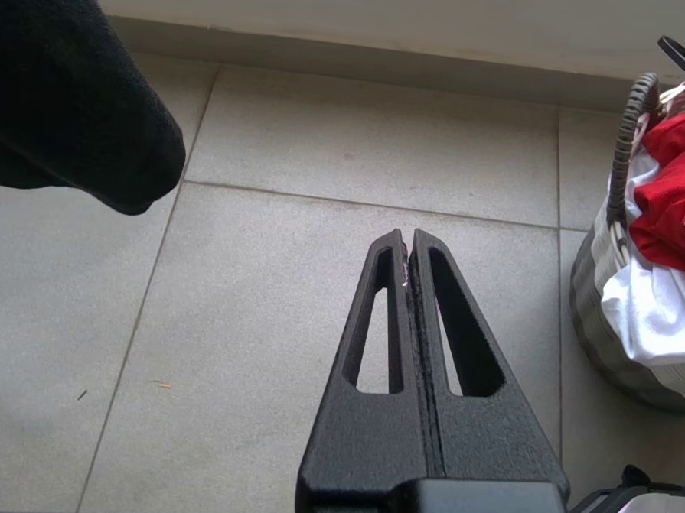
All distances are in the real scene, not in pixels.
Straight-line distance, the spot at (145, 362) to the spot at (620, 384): 24.4 in.
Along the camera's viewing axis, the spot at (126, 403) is 26.6 in out.
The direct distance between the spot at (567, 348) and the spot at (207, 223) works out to 21.9 in.
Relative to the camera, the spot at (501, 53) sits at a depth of 30.0 in.
